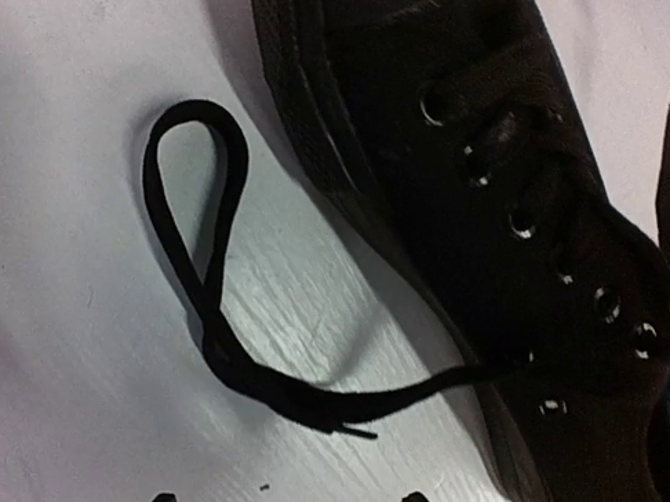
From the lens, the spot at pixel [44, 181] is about 0.10 m away.
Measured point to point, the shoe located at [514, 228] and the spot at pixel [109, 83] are 0.10 m apart.
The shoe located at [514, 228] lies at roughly 0.10 m from the camera.
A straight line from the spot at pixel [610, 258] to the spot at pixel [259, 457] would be 0.11 m long.
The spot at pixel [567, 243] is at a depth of 0.10 m.
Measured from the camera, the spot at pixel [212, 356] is 0.12 m away.
